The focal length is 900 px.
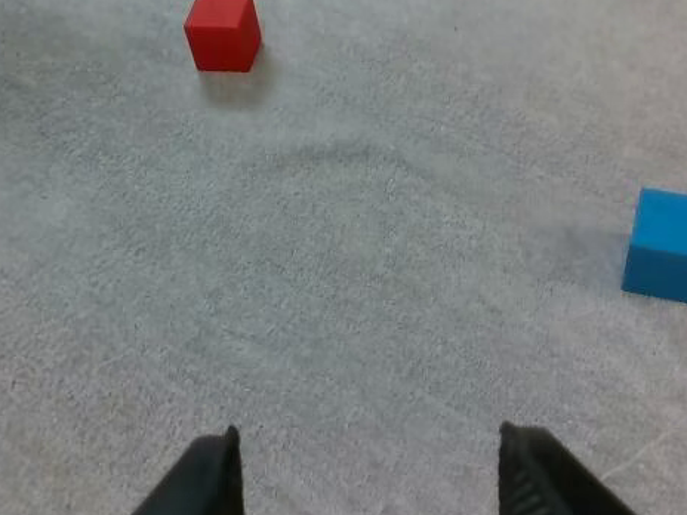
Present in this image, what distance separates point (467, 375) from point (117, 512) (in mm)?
185

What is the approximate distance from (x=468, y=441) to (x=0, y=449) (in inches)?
9.42

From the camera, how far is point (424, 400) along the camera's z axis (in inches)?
17.99

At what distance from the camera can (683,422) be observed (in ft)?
1.424

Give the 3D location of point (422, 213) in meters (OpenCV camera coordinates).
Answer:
(0.047, -0.026, 0.530)

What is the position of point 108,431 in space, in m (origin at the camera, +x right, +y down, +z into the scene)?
(-0.121, 0.090, 0.467)

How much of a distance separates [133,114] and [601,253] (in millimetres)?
323

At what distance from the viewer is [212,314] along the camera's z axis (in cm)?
50.5

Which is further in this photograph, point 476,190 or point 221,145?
point 221,145

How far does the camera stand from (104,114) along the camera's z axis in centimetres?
61.9

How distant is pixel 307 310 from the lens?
499 millimetres

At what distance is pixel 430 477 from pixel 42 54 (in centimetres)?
43.9

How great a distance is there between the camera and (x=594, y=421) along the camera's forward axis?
0.439m

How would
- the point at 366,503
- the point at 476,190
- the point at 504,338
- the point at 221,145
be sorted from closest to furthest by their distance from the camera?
the point at 366,503
the point at 504,338
the point at 476,190
the point at 221,145

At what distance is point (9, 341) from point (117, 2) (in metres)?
0.310

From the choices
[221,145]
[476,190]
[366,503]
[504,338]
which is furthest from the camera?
[221,145]

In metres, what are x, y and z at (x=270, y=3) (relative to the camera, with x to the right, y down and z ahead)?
(-0.055, -0.191, 0.673)

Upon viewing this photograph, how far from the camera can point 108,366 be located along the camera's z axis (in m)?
0.492

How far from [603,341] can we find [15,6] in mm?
521

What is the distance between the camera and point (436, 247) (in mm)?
514

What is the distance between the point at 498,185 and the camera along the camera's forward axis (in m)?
0.536

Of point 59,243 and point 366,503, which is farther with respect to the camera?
point 59,243

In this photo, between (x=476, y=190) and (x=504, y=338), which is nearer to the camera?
(x=504, y=338)
